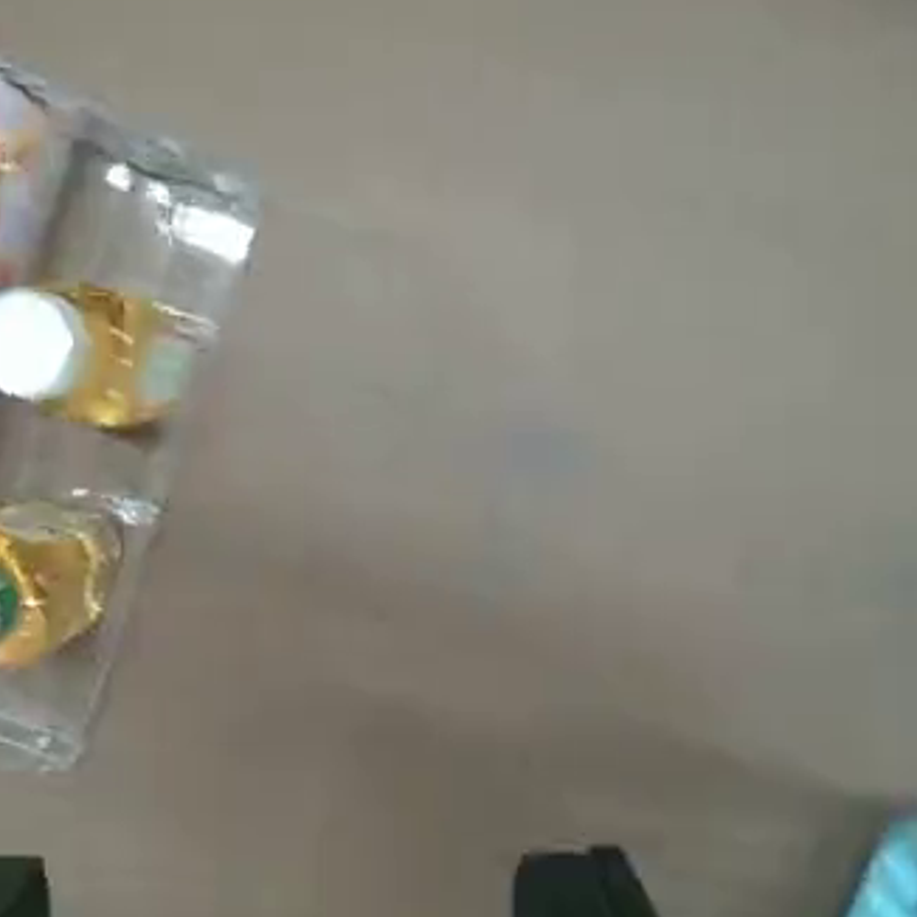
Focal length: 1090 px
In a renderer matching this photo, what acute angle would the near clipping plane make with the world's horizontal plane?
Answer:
~3 deg
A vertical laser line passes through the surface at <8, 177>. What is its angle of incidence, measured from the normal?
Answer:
~87 deg
